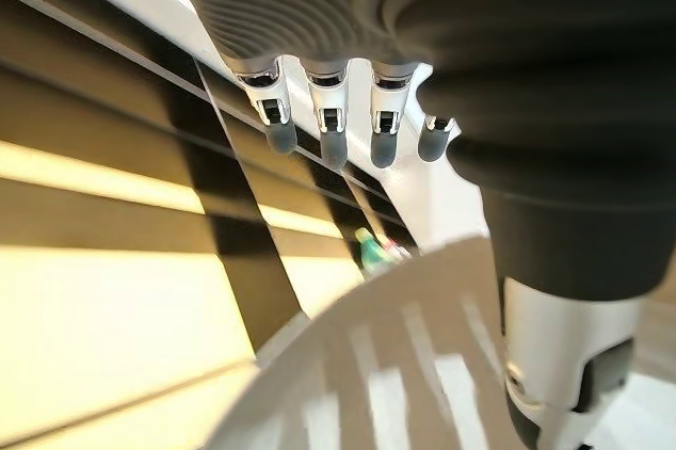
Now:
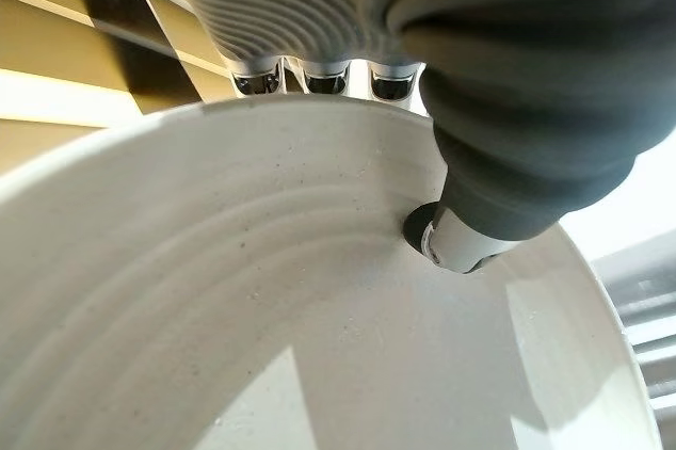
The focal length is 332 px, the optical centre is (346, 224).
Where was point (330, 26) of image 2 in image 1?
on the gripper
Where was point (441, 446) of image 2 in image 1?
out of view
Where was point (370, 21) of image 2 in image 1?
on the gripper
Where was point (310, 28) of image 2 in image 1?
on the gripper
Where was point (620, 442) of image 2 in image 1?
out of view
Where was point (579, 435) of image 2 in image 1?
out of view
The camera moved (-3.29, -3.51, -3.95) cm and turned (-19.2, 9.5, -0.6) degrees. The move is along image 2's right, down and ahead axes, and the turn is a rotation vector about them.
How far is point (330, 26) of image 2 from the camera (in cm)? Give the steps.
In image 1: it moves with the camera, so can't triangulate
Depth by eye ≈ 7.8 cm
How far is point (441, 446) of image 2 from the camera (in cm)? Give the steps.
In image 1: out of view, so can't triangulate
Depth by eye ≈ 11.4 cm
